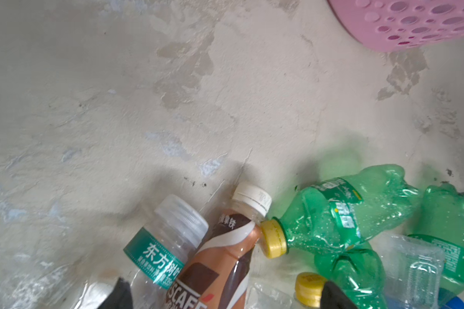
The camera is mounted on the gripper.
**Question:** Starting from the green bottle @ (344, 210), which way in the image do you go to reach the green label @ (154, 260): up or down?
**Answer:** Down.

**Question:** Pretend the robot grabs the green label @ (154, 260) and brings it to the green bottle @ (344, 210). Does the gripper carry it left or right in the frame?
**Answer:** Right.

